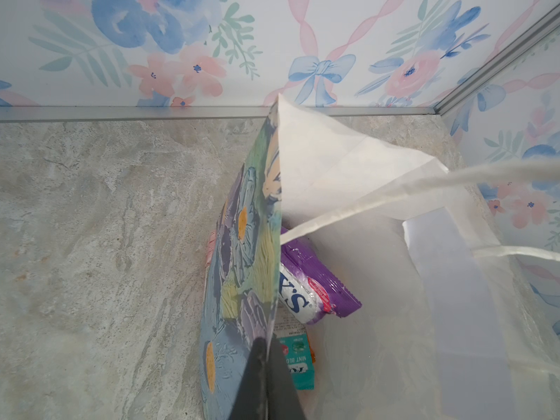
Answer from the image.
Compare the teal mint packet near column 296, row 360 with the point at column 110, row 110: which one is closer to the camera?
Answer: The teal mint packet near column 296, row 360.
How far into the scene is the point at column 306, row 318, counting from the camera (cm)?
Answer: 20.0cm.
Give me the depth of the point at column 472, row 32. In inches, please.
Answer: 20.7in.
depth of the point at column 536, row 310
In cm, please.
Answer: 57.9cm.
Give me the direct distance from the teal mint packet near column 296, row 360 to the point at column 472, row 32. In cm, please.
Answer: 69.3cm.
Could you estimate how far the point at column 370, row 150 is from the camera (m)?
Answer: 0.160m.
